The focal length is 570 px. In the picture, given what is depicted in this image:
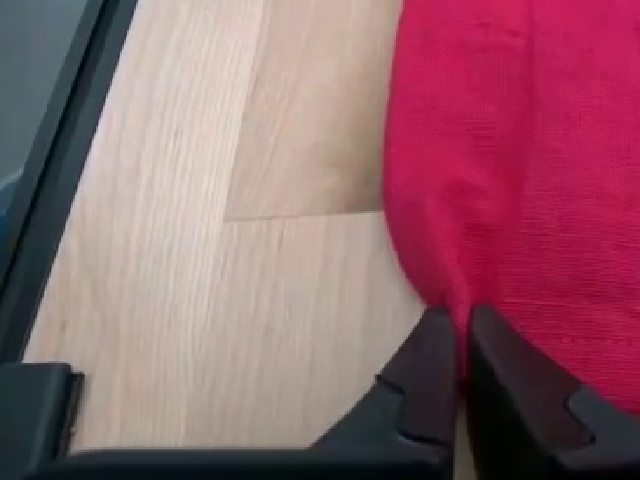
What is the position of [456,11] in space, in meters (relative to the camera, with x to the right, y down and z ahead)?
(0.035, -0.058, 0.140)

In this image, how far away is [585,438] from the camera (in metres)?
0.06

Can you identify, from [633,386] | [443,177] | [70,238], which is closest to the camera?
[633,386]

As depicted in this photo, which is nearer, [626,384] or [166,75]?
[626,384]

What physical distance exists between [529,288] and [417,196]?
1.22 inches

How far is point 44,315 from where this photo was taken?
147mm

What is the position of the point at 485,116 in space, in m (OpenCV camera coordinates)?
(0.038, -0.028, 0.126)

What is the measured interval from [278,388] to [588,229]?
0.07 meters

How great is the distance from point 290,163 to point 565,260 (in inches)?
2.71

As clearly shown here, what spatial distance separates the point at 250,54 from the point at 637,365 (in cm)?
12.3

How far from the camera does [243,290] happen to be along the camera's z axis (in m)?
0.13

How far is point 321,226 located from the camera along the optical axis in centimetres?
13.1

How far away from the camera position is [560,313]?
10.4 centimetres

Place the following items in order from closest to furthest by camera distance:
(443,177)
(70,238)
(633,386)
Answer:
(633,386) < (443,177) < (70,238)

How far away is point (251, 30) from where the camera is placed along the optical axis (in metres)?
0.16

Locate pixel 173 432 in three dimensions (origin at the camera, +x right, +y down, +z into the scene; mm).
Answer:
(-30, 40, 124)

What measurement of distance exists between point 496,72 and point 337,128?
0.04m

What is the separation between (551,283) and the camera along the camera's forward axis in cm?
10.6

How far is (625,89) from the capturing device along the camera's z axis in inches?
4.63

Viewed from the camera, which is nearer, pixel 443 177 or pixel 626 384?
pixel 626 384

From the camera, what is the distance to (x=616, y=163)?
11.1 centimetres

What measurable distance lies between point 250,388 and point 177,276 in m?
0.03

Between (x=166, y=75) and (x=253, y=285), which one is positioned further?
(x=166, y=75)
